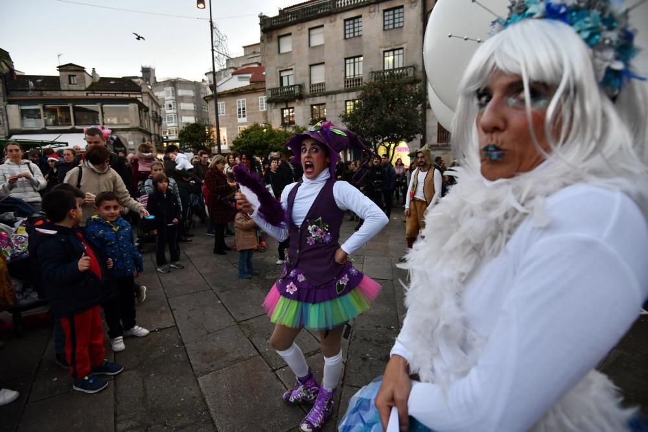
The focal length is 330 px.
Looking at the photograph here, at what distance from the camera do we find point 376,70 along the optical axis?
22312mm

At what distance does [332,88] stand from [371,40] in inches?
163

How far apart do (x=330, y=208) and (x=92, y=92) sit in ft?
145

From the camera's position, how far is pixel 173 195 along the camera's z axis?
19.2 feet

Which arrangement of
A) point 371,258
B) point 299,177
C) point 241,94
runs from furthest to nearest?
point 241,94, point 299,177, point 371,258

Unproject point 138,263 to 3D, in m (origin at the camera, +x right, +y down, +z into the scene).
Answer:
(-2.07, 0.54, 3.66)

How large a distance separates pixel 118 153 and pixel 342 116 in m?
12.1

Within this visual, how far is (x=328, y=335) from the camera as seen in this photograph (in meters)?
2.29

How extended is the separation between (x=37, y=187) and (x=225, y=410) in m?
4.84

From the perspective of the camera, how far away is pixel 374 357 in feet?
9.98

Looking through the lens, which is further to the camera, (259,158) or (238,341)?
(259,158)

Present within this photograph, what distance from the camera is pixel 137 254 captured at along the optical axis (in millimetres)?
3674

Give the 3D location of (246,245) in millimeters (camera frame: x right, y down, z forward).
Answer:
(-1211, 456, 5109)

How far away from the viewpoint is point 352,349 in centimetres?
319

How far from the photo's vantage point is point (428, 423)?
0.83 metres

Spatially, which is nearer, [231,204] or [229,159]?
[231,204]

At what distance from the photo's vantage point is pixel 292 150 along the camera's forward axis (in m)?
2.58

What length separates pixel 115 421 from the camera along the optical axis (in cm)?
238

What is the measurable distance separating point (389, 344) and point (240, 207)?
6.69ft

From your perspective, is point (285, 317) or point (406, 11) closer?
point (285, 317)

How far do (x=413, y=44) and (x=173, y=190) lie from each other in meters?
20.3

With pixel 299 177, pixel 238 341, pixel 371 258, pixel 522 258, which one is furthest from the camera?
pixel 299 177

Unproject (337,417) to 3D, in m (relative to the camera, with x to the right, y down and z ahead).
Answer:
(0.10, 1.46, 2.36)
